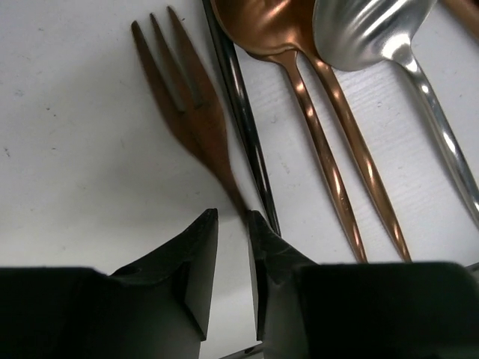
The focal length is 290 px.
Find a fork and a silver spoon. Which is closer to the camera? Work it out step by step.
Fork: at (197, 125), depth ≈ 12.2 cm
Silver spoon: at (360, 34), depth ≈ 10.1 cm
Depths: 10.1 < 12.2
Answer: silver spoon
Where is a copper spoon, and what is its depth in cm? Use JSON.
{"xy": [273, 26], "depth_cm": 9.9}
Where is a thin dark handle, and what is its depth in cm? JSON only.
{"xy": [223, 45], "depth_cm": 10.5}
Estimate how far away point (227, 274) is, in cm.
18.2
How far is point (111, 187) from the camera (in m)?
0.14
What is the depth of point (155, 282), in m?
0.06
